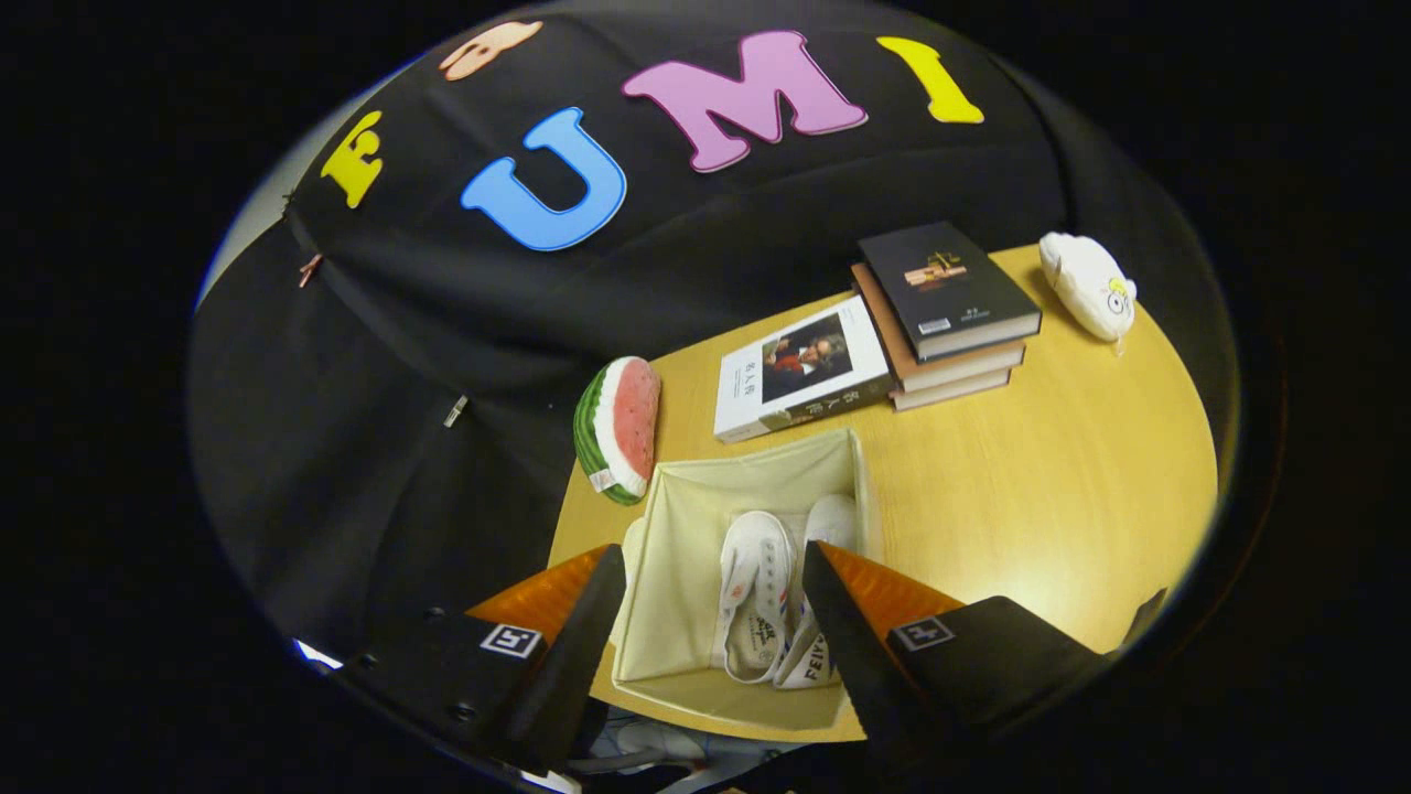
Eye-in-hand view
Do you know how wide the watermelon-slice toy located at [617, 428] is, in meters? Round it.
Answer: roughly 0.14 m
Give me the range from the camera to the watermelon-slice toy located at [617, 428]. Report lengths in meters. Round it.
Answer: roughly 0.55 m
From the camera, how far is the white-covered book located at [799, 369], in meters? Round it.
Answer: roughly 0.48 m
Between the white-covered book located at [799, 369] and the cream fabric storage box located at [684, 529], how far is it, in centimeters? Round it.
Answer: roughly 28 cm
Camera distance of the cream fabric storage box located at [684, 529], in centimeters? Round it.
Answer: roughly 36 cm
